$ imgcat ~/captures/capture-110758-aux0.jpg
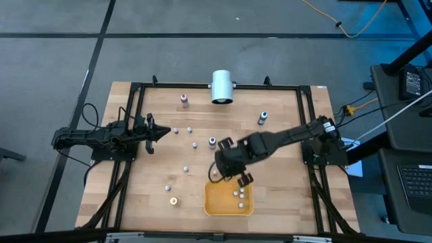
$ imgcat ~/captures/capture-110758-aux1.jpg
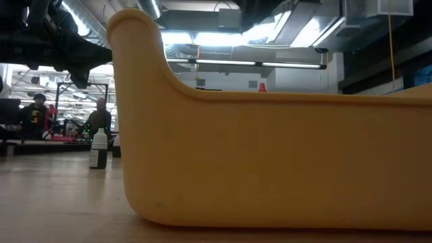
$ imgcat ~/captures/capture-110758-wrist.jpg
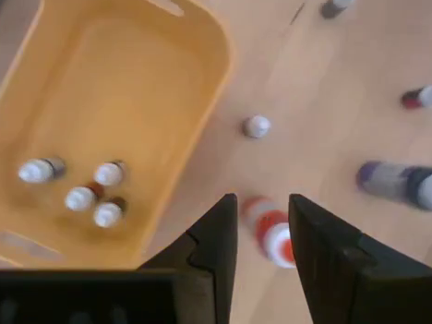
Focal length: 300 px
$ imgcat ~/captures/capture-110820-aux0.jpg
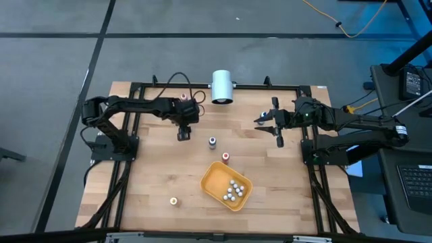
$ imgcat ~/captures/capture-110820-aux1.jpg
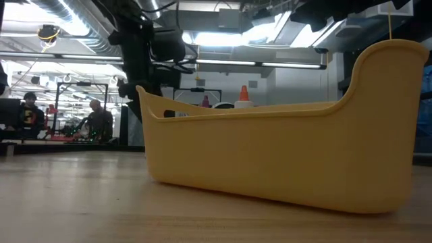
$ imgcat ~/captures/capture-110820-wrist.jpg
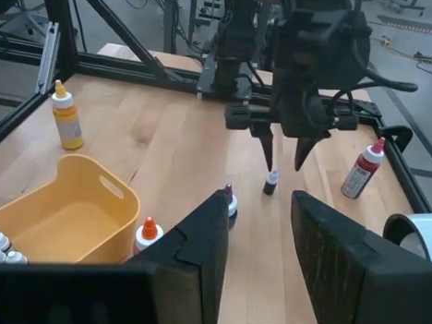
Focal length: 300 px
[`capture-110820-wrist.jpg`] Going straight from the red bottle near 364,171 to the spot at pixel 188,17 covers 276.1 centimeters.
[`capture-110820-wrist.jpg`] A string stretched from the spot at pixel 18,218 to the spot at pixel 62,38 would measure 44.6 centimeters.
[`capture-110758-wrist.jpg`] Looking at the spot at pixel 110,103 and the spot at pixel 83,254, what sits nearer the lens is the spot at pixel 83,254.
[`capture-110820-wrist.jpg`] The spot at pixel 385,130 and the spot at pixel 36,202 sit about 66.6 centimeters from each other.
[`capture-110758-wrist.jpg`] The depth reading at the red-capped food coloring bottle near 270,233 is 20.1 centimeters.
